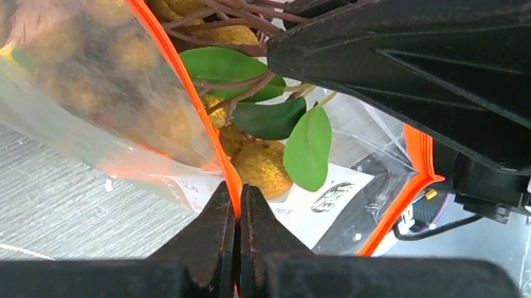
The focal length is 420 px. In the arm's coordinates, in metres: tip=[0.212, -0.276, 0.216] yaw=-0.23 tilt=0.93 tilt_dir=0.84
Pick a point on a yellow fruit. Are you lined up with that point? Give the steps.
Yellow fruit: at (259, 167)
Spot straight below the gripper: (197, 176)
Gap right in the image ≈ 0.020 m
Gap up in the image ≈ 0.005 m
Image right, in the arm's axes = (cos(yaw), sin(yaw)) = (cos(-0.23), sin(-0.23)) = (0.974, -0.228)
Image up, in the arm's axes = (-sin(yaw), cos(yaw)) = (0.228, 0.974)
Move = gap right * image right + gap up * image up = 0.020 * (0.974, -0.228) + 0.005 * (0.228, 0.974) = (0.021, 0.000) m
New position = tip + move = (0.212, -0.276) + (0.021, 0.000) = (0.233, -0.276) m
Distance to move = sqrt(0.021^2 + 0.000^2) = 0.021 m
Lined up (within 0.02 m)? 0.021 >= 0.02, so no
